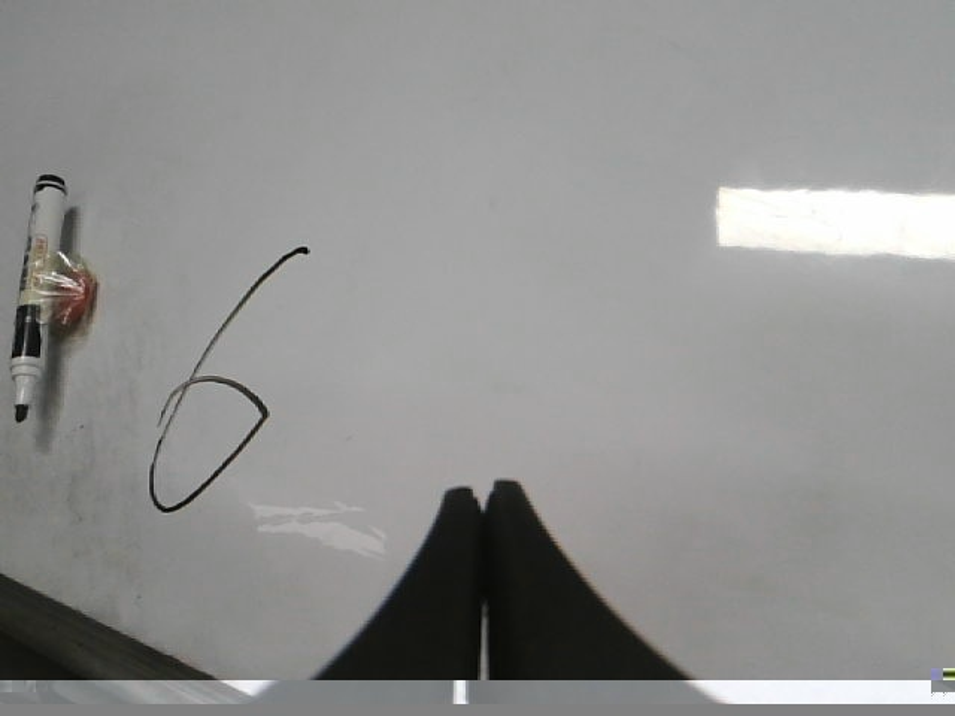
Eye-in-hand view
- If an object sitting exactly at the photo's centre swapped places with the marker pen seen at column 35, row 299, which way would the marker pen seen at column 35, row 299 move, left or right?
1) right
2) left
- 1
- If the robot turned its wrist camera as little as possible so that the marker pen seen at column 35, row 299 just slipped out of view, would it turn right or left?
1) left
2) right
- 2
